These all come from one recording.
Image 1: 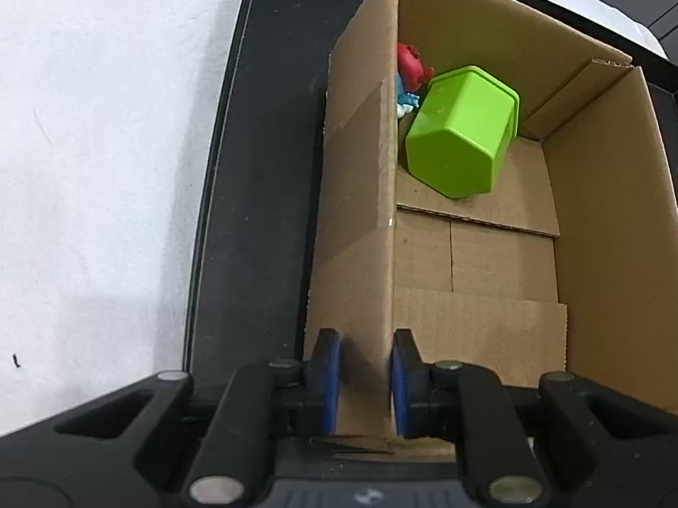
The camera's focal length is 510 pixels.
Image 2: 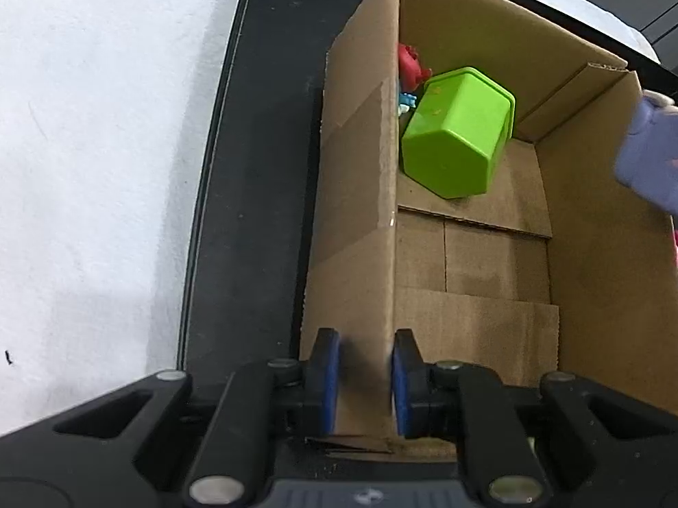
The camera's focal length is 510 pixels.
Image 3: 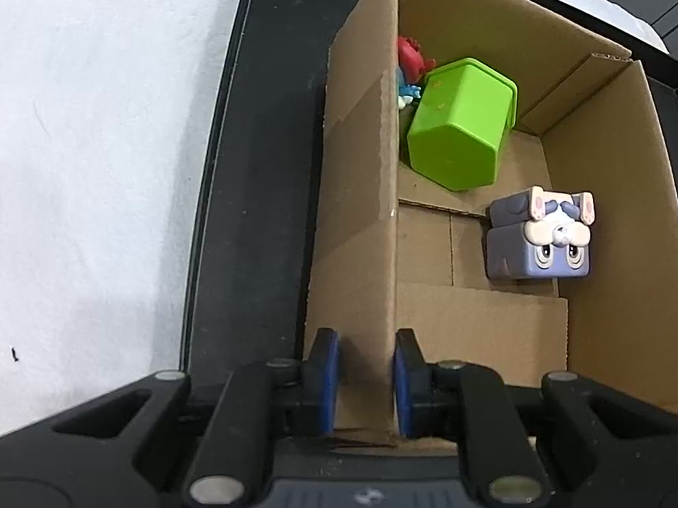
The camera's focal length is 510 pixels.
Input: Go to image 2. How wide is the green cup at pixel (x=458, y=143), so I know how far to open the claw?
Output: The true width of the green cup at pixel (x=458, y=143) is 2.0 inches.
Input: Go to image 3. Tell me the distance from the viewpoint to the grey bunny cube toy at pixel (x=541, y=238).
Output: The grey bunny cube toy at pixel (x=541, y=238) is at a depth of 9.6 inches.
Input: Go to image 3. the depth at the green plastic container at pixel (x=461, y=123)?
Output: The z-distance from the camera to the green plastic container at pixel (x=461, y=123) is 9.5 inches.
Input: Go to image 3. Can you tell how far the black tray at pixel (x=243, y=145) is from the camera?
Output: By my estimate, the black tray at pixel (x=243, y=145) is 10.0 inches from the camera.
